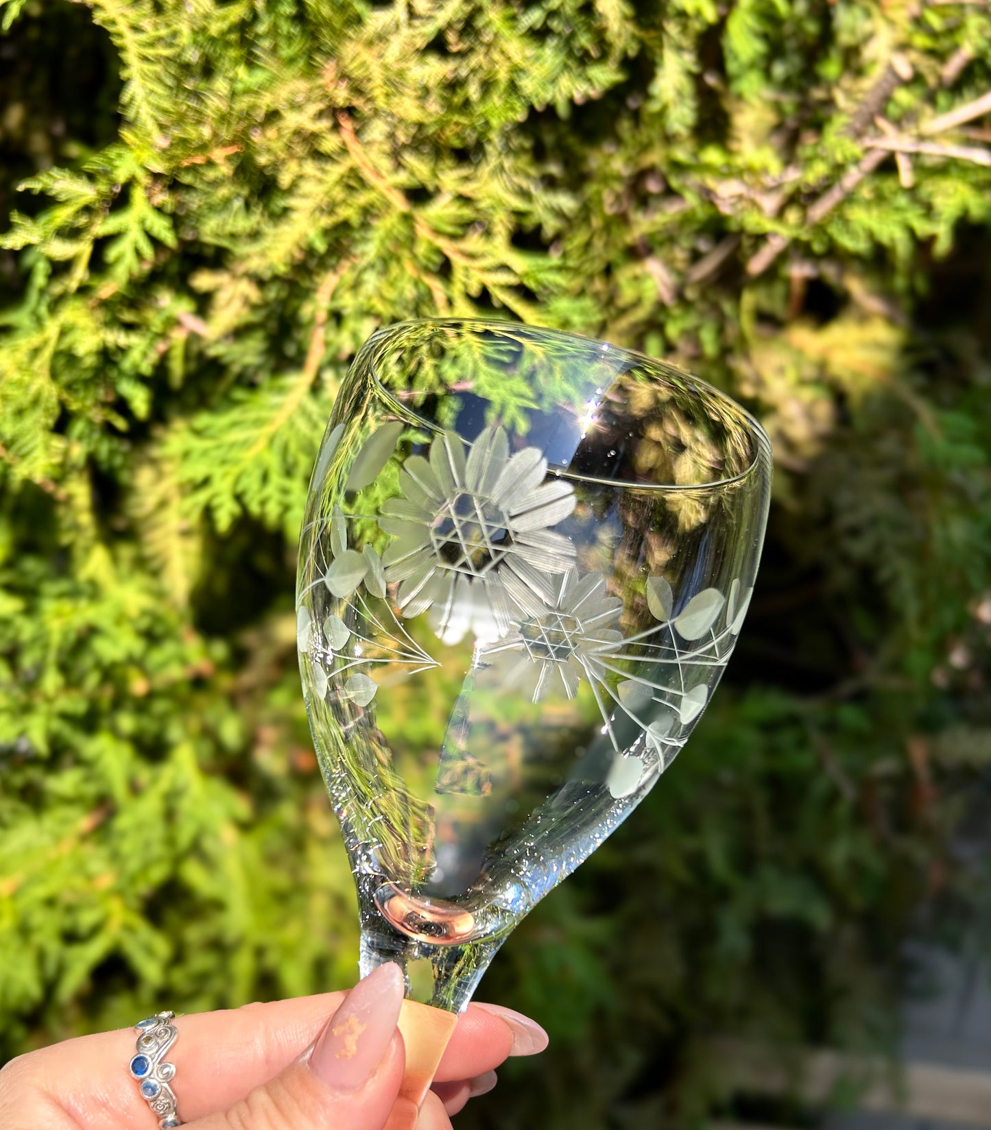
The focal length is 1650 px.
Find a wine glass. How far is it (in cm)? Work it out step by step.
Pixel: (512, 624)
Endpoints: (410, 1093), (580, 341)
Size in pixels = √((580 - 410)² + (1093 - 341)²) = 771 px
Physical size ≈ 11.5 cm
Distance = focal length · physical size / size in pixels = 1650 · 11.5 / 771 = 24.6 cm
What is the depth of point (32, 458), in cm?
30.2
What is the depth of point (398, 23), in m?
0.290
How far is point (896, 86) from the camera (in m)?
0.338
